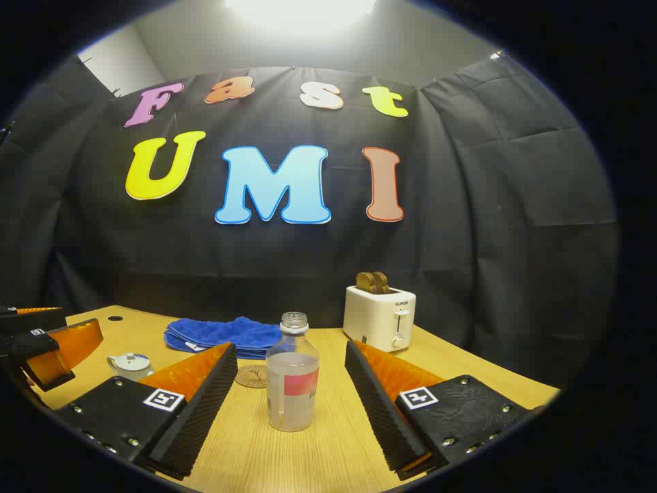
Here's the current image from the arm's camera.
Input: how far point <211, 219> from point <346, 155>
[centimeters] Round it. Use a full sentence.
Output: From point <211, 219> to point <346, 155> it is 43 cm.
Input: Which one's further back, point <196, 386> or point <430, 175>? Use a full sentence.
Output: Of point <196, 386> and point <430, 175>, the more distant from the viewpoint is point <430, 175>.
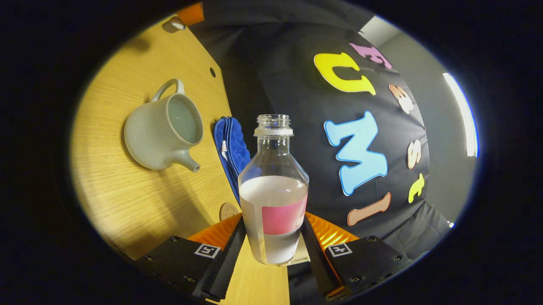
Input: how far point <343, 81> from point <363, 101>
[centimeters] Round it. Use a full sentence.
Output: From point <343, 81> to point <363, 101> it is 12 cm.
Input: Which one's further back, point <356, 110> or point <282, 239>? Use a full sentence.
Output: Of point <356, 110> and point <282, 239>, the more distant from the viewpoint is point <356, 110>.
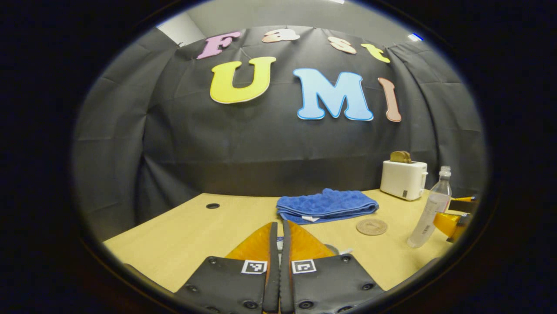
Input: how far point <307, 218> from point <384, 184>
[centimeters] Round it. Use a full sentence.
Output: From point <307, 218> to point <384, 184> it is 44 cm.
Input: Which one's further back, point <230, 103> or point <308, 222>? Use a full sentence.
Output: Of point <230, 103> and point <308, 222>, the more distant from the viewpoint is point <230, 103>.
